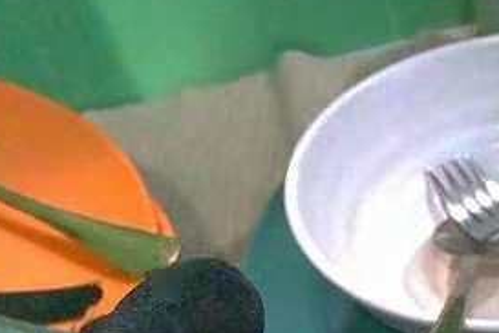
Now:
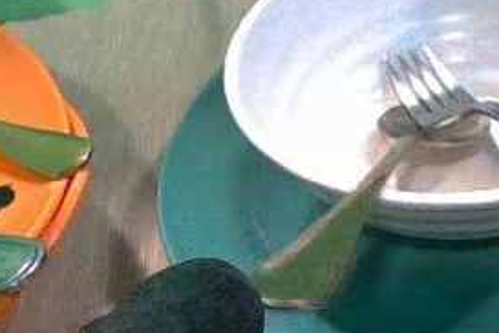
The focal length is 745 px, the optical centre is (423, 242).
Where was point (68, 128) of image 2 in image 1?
[156, 228]
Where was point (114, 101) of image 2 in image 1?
[188, 192]
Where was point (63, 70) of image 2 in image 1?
[145, 164]
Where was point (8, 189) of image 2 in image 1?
[95, 287]
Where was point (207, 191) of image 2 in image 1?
[286, 290]
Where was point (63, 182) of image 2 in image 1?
hidden
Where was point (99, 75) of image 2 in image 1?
[174, 166]
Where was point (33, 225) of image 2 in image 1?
hidden
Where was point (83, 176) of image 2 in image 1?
hidden
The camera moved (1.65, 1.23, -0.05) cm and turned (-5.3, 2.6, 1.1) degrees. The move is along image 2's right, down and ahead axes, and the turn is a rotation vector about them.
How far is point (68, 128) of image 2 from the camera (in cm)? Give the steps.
In image 1: (156, 228)
Lens distortion: small
Without the rotation = (156, 228) rotated by (5.3, -2.6, -1.1) degrees = (115, 163)
Disparity in x = 115 − 68 = 47 px
Pixels from centre = 115 − 423 = -308 px
Depth = (focal length × move right − pixels from centre × move ahead) / disparity = (745 × 1.65 − (-308) × (-0.05)) / 47 = (1229.25 − 15.4) / 47 = 1213.85 / 47 = 25.8 cm
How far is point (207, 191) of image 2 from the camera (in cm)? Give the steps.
In image 1: (286, 290)
Lens distortion: small
Without the rotation = (286, 290) rotated by (5.3, -2.6, -1.1) degrees = (251, 224)
Disparity in x = 251 − 207 = 44 px
Pixels from centre = 251 − 423 = -172 px
Depth = (focal length × move right − pixels from centre × move ahead) / disparity = (745 × 1.65 − (-172) × (-0.05)) / 44 = (1229.25 − 8.6) / 44 = 1220.65 / 44 = 27.7 cm
